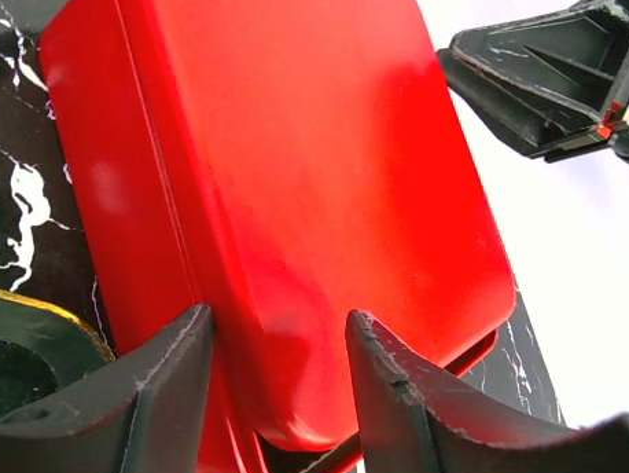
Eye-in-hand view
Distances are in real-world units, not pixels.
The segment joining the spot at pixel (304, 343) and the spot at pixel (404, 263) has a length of 6.3 cm.
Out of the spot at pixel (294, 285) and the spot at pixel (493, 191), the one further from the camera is the spot at pixel (493, 191).
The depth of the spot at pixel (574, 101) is 26.8 cm.
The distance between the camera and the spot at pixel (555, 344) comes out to 50.1 cm.
